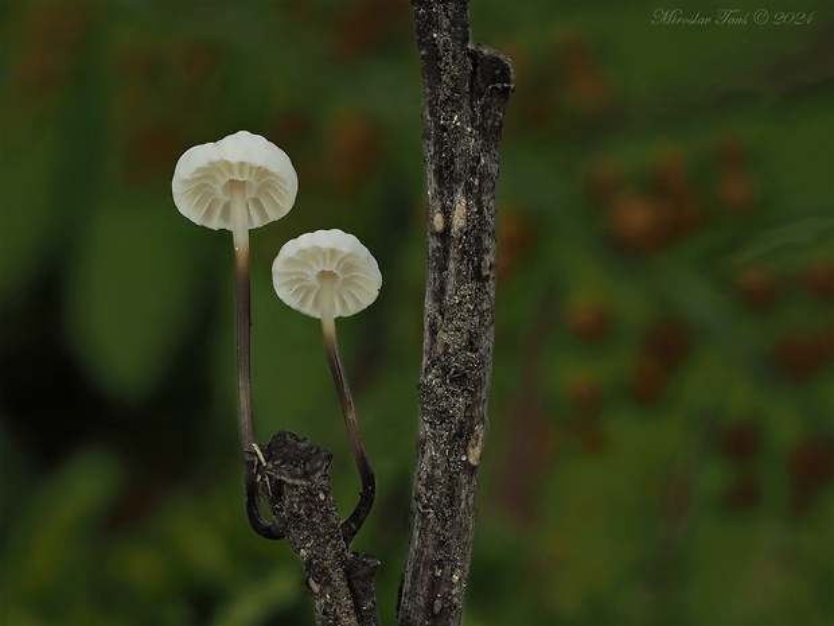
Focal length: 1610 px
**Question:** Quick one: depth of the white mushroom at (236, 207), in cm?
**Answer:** 10.2

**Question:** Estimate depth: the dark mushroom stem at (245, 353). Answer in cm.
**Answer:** 9.9

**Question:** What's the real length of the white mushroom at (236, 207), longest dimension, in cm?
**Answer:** 2.5

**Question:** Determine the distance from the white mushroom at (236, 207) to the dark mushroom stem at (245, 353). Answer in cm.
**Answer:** 1.0

